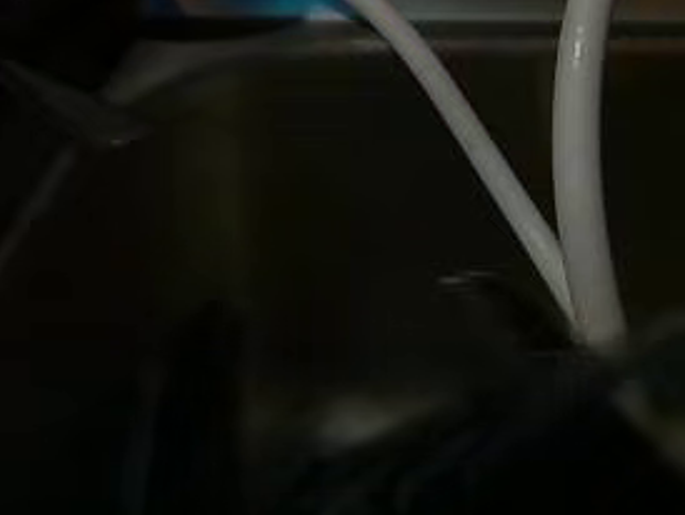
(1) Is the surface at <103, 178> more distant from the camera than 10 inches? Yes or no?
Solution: yes
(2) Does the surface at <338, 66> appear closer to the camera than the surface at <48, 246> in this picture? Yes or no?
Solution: no
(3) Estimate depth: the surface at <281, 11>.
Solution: 14.4 inches
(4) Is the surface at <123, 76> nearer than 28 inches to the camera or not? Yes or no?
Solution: yes
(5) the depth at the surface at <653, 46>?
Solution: 13.5 inches
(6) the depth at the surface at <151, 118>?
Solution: 13.2 inches
